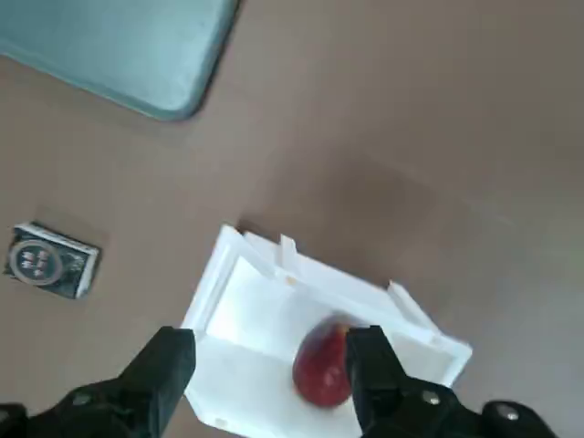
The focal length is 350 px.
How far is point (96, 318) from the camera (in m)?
0.39
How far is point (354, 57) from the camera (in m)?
0.34
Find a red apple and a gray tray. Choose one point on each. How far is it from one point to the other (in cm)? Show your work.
Red apple: at (319, 374), depth ≈ 34.5 cm
Gray tray: at (142, 54), depth ≈ 32.6 cm
Difference across the image ≈ 34.8 cm
Depth difference = 34.5 − 32.6 = 1.9 cm
Total distance = √(difference across the image² + depth difference²) = √(34.8² + 1.9²) = 34.9 cm
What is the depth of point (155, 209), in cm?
36.2
